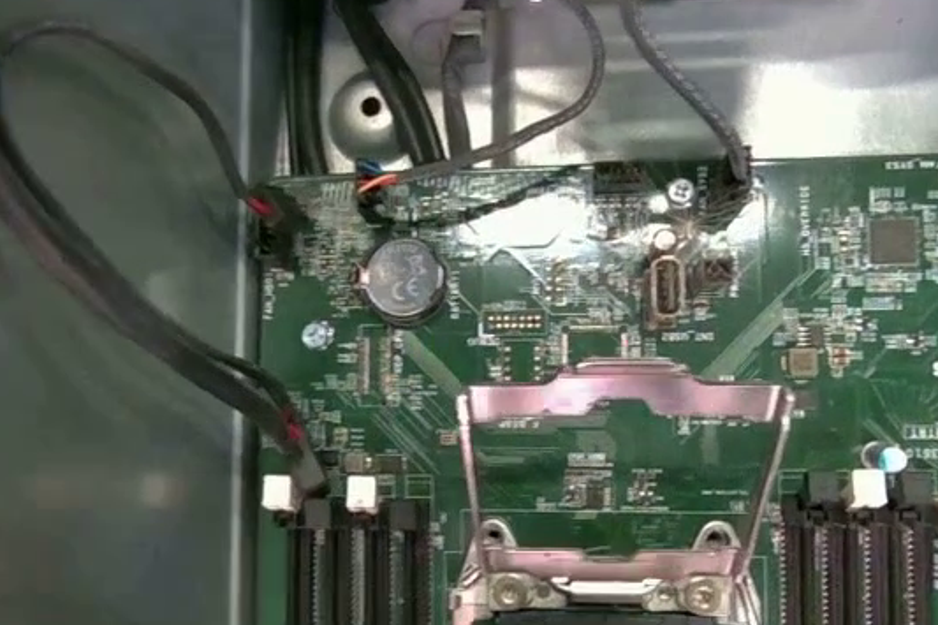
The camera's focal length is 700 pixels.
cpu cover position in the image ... (627,384)
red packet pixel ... No red packet visible
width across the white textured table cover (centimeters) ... Not in the image
